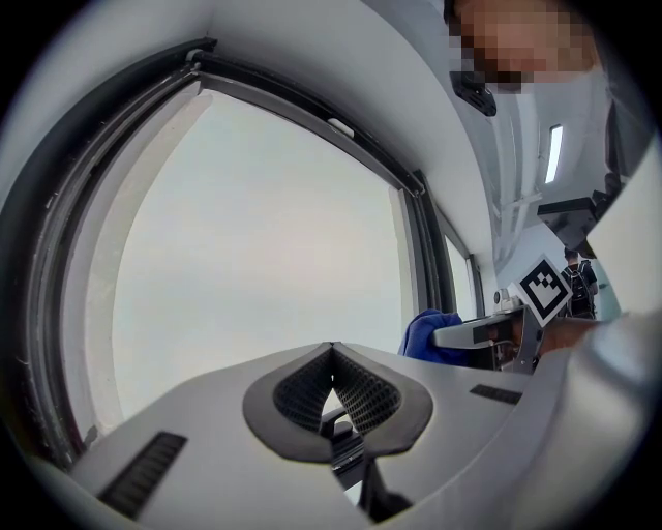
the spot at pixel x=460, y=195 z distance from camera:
0.696 meters.
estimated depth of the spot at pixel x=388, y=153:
0.408 meters.
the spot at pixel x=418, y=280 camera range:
0.491 meters.
